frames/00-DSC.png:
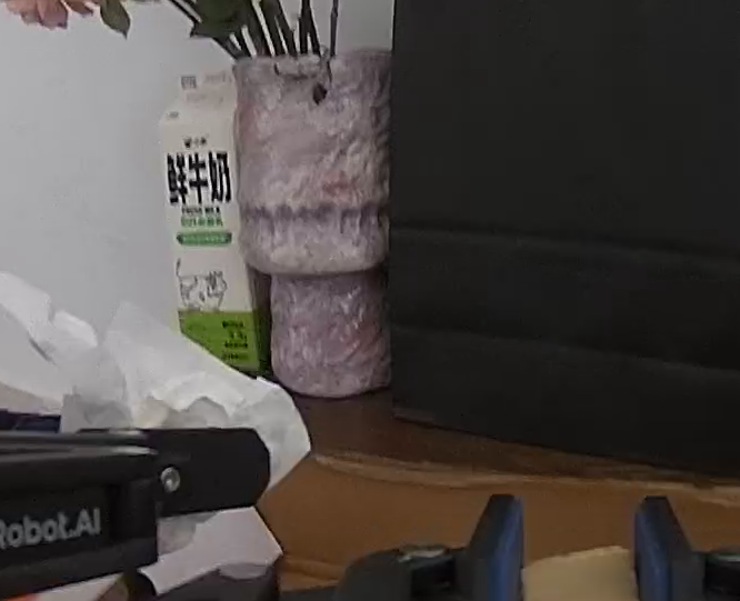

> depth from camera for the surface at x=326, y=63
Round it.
0.51 m
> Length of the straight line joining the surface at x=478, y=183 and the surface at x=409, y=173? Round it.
0.05 m
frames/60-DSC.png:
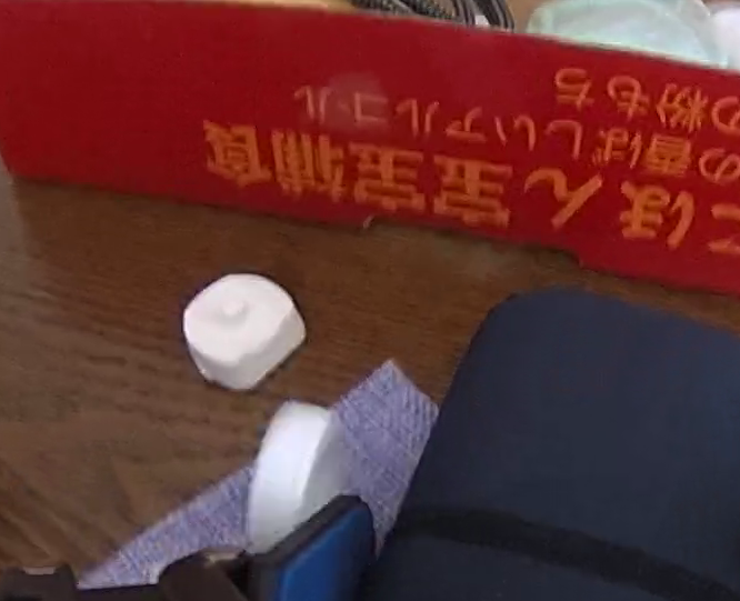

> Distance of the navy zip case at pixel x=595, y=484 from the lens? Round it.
0.12 m
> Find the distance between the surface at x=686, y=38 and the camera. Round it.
0.19 m
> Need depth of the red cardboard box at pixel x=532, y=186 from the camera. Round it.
0.20 m
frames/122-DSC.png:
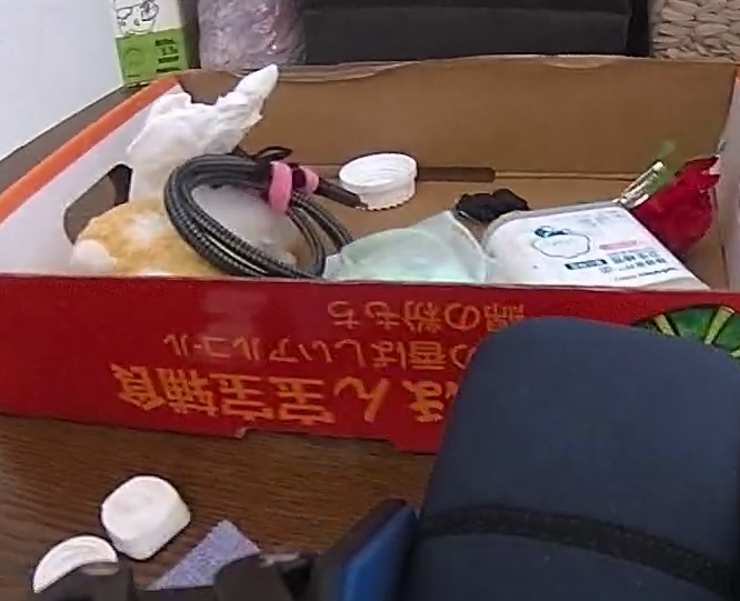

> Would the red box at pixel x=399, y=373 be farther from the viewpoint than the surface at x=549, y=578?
yes
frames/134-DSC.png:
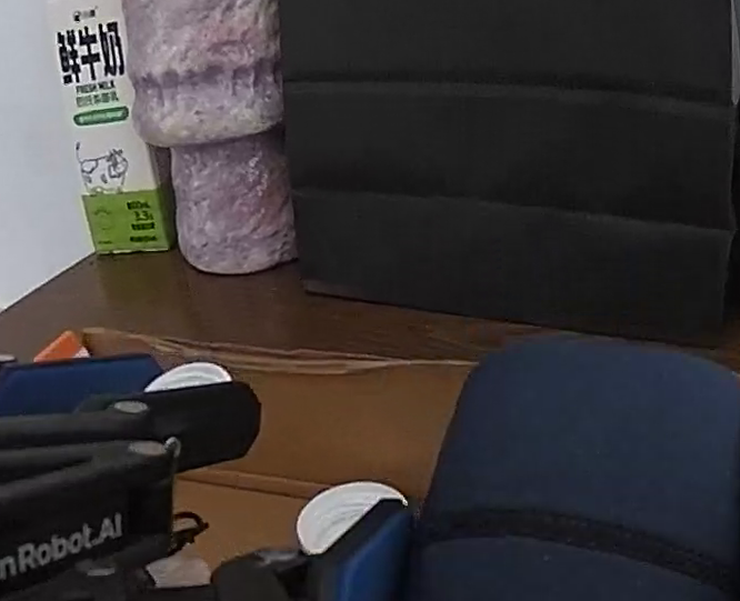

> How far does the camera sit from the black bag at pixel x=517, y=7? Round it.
0.37 m
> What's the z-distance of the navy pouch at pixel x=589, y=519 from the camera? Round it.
0.12 m
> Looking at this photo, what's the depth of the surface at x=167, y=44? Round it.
0.47 m
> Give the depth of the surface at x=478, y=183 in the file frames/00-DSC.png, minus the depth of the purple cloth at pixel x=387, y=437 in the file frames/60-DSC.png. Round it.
0.30 m
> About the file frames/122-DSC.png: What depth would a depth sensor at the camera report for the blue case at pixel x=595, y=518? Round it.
0.11 m
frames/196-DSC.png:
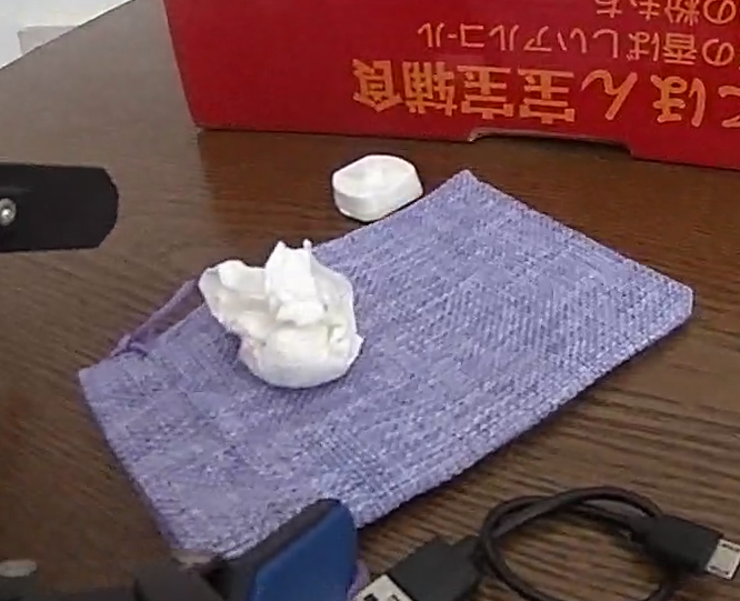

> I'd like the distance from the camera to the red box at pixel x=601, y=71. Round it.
0.26 m
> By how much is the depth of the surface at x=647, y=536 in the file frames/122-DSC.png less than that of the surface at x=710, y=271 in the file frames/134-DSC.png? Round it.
0.26 m
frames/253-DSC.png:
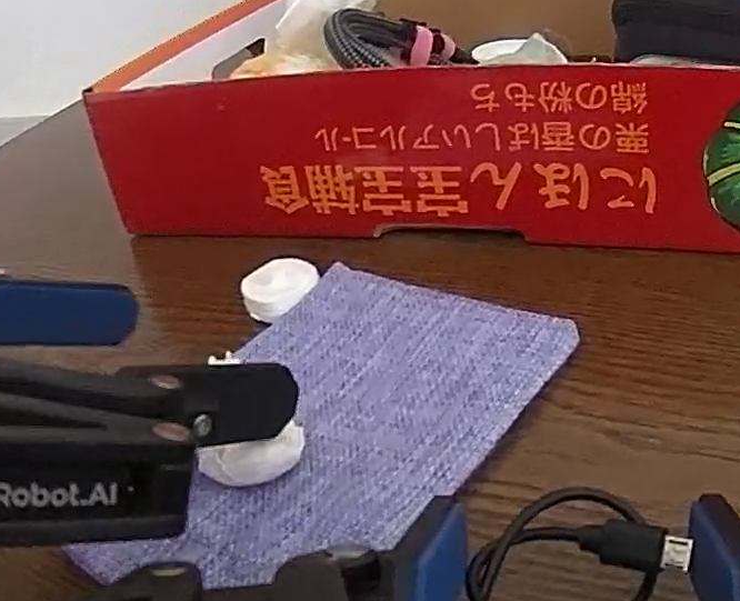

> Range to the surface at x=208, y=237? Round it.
0.36 m
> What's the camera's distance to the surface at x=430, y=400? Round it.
0.23 m
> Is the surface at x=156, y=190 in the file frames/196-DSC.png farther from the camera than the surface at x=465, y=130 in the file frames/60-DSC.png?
yes
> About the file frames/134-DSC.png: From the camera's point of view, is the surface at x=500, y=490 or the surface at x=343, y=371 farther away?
the surface at x=343, y=371
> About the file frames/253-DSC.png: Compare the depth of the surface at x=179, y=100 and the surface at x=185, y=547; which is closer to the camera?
the surface at x=185, y=547
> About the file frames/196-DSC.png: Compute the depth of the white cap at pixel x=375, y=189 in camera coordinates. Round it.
0.27 m
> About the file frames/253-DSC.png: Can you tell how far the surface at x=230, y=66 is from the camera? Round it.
0.43 m
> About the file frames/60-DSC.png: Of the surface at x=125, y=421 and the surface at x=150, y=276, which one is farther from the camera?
the surface at x=150, y=276
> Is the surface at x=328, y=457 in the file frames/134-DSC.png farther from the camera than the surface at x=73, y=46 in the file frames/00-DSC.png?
no
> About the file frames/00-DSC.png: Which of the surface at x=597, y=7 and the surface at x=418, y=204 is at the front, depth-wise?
the surface at x=597, y=7
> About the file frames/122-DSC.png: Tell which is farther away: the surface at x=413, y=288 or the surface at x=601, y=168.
the surface at x=601, y=168
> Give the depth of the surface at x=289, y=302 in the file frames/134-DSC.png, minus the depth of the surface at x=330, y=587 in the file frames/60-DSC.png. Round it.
0.39 m
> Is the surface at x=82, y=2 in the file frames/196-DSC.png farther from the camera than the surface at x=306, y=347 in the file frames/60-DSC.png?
yes
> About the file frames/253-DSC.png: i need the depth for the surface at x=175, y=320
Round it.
0.31 m
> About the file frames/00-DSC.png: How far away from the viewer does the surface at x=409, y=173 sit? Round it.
0.51 m
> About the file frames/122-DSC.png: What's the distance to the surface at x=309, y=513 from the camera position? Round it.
0.26 m
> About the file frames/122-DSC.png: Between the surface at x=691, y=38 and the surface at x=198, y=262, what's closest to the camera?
the surface at x=198, y=262
